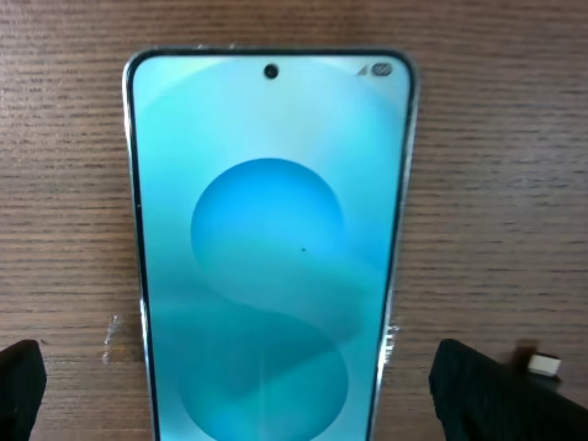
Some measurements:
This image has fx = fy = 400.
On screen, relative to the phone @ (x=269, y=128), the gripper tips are lower.
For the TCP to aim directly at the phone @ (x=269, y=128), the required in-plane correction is 8 mm to the right and 49 mm up.
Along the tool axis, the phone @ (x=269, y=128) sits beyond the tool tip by 27 mm.
